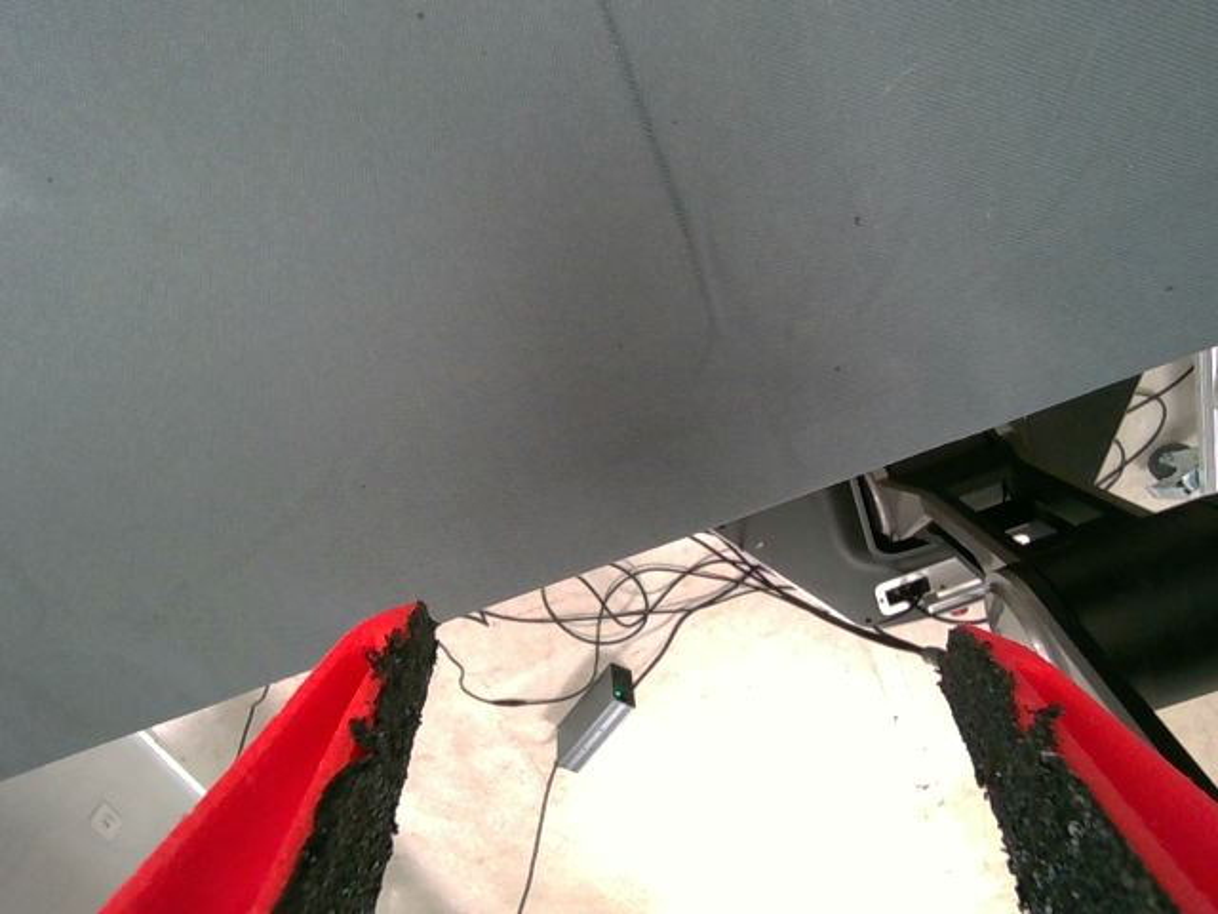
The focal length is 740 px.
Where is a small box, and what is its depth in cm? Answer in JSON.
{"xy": [592, 718], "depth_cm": 126.0}
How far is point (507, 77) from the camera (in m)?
0.188
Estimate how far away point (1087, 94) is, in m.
0.203
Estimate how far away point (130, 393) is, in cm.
21.5
